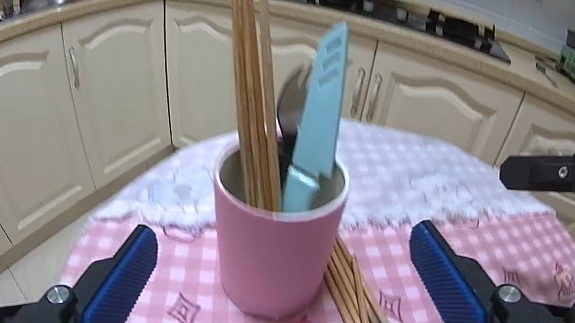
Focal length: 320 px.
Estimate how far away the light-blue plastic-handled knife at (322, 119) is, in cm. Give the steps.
Real size ≈ 2.9 cm
Edges: (299, 114), (340, 123)
Apparent size = √((340 − 299)² + (123 − 114)²) = 42 px
Depth = focal length × real size / apparent size = 320 × 2.9 / 42 = 22.1 cm
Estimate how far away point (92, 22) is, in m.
0.87
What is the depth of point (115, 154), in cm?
116.8
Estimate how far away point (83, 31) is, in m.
0.85
